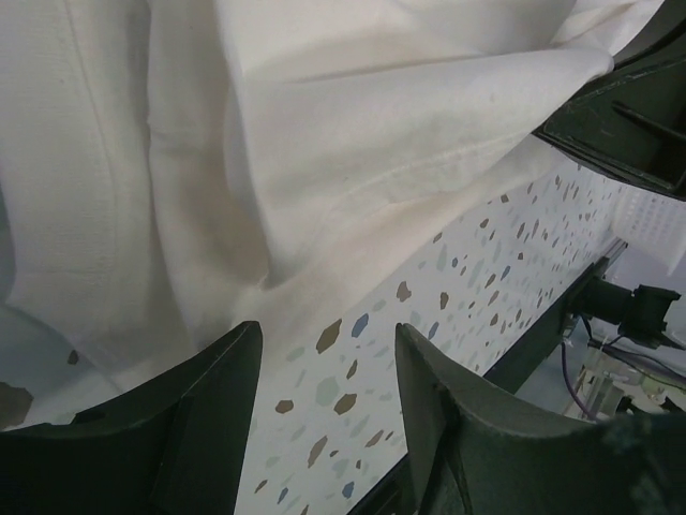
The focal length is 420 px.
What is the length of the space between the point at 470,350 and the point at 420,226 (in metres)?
0.240

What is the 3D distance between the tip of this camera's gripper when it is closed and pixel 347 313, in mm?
84

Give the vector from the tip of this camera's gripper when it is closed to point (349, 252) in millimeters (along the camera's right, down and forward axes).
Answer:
(8, -28, 32)

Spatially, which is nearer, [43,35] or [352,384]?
[43,35]

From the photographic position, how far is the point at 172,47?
0.118m

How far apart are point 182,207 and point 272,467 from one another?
0.167 m

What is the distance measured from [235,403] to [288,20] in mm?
110

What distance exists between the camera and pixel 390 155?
147mm

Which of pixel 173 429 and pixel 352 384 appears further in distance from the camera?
pixel 352 384

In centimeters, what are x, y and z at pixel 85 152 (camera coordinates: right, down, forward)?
(-7.2, -2.9, 11.3)

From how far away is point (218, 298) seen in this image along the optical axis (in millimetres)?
141

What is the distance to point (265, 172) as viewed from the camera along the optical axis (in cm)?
12.1

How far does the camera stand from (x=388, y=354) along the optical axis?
11.20 inches

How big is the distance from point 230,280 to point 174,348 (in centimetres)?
3.9

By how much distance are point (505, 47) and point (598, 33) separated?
0.550 ft

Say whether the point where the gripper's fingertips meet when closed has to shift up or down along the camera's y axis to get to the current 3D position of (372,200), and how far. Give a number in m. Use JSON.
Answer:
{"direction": "up", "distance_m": 0.048}

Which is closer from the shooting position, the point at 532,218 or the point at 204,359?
the point at 204,359

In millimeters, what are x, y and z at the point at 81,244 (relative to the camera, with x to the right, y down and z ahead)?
(-78, -5, 120)

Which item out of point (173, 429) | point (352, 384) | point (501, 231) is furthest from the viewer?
point (501, 231)

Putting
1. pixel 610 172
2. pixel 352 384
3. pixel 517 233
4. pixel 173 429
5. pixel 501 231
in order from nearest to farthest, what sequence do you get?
pixel 173 429 → pixel 610 172 → pixel 352 384 → pixel 501 231 → pixel 517 233

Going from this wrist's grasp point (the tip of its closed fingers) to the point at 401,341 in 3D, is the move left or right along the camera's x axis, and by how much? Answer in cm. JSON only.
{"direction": "right", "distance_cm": 2.4}

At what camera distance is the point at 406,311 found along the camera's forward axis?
28.1 cm

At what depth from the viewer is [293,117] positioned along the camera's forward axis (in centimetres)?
12.2

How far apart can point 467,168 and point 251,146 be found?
9.3 cm

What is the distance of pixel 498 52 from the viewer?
246 millimetres

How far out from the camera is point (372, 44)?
0.486ft

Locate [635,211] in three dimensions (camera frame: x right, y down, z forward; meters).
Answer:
(0.470, -0.081, 0.682)
